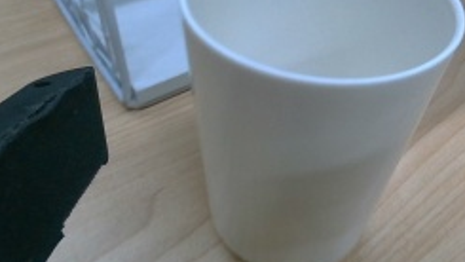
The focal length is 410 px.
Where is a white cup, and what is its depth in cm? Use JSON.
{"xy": [323, 19], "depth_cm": 14.8}
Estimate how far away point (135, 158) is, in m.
0.19
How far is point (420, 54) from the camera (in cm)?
12.2
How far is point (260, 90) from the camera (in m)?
0.09
